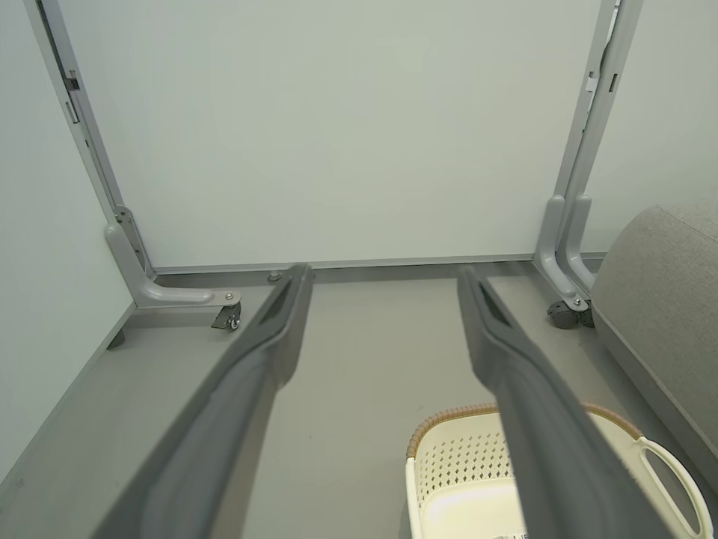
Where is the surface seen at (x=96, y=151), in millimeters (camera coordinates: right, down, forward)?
(-508, -229, 707)

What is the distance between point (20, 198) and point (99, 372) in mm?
381

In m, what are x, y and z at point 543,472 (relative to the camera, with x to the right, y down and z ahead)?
(0.031, 0.034, 0.061)

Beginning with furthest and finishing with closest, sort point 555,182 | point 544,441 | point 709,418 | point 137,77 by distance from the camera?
point 555,182 > point 137,77 > point 709,418 > point 544,441

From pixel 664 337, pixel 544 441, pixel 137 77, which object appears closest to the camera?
pixel 544 441

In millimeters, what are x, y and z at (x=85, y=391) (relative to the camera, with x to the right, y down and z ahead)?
(-512, 230, 696)

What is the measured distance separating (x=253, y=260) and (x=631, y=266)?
764 mm

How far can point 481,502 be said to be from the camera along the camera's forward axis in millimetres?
508

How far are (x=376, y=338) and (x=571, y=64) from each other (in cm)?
67.2

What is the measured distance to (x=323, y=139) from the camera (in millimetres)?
732

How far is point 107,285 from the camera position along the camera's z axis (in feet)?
2.257

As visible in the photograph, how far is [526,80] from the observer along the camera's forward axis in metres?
0.685

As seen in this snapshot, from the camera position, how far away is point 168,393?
0.689 m

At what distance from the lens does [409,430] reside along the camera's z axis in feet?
2.007

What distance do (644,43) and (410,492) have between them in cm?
87.6

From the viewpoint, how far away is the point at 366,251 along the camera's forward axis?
883 mm

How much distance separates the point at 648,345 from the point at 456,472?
1.172 feet

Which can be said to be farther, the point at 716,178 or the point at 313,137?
the point at 716,178

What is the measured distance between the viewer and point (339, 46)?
641 millimetres

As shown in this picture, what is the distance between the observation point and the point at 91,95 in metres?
0.665

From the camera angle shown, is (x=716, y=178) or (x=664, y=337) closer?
(x=664, y=337)

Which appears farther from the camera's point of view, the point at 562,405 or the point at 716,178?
the point at 716,178

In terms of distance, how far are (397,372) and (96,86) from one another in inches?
30.37
